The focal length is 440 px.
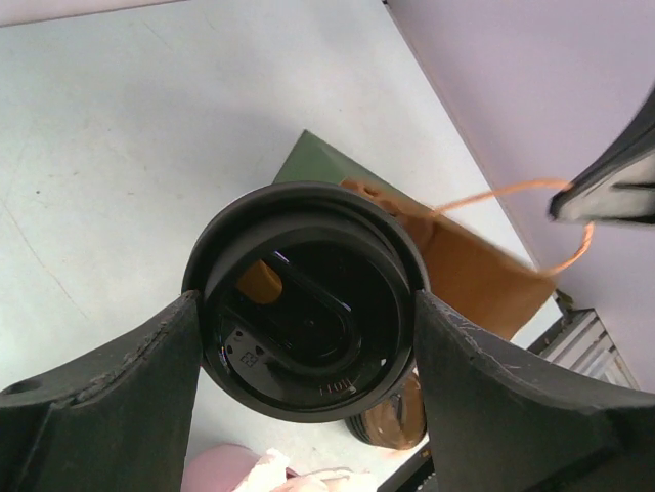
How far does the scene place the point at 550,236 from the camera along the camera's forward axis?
0.814m

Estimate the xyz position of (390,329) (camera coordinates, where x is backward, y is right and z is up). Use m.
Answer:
(-0.150, 0.021, -0.028)

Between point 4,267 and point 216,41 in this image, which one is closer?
point 4,267

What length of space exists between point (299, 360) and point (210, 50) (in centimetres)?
58.4

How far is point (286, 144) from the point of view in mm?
629

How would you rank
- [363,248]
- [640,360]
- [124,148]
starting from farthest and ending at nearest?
[640,360]
[124,148]
[363,248]

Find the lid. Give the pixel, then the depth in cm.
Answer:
(288, 338), 15.1 cm

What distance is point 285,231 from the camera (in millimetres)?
133

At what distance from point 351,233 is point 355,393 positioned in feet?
0.195

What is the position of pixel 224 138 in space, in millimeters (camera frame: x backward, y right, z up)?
(-589, -139, 144)

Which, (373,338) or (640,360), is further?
(640,360)

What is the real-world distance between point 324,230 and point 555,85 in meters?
0.716

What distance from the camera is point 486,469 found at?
0.266 ft

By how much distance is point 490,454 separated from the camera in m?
0.079

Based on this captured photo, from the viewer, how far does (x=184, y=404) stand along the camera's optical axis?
11.2 centimetres

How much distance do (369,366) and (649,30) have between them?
2.224 feet

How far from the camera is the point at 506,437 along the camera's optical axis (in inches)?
2.85

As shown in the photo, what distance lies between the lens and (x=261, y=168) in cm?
60.1
